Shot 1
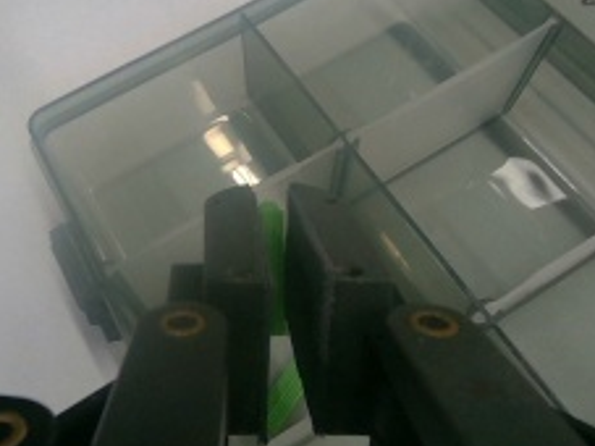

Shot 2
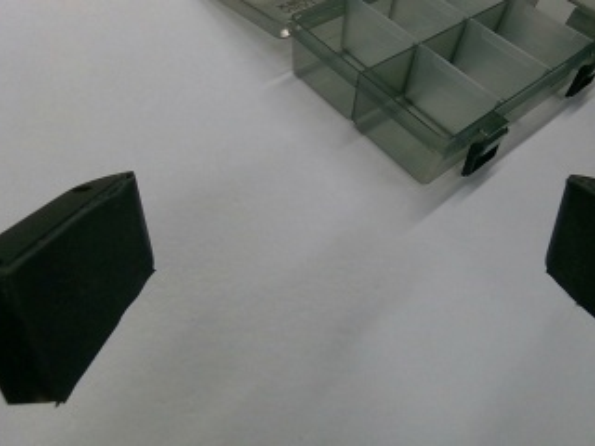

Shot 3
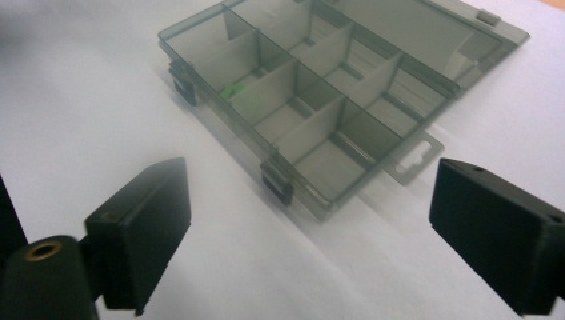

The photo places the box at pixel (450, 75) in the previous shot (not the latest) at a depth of 22.8cm.
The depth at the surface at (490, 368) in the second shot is 17.8cm.
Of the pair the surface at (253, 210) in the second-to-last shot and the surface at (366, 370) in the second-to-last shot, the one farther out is the surface at (253, 210) in the second-to-last shot.
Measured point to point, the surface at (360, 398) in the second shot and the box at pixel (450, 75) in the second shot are 18.2cm apart.
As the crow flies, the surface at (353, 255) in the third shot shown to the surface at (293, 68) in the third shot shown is 13.8cm.
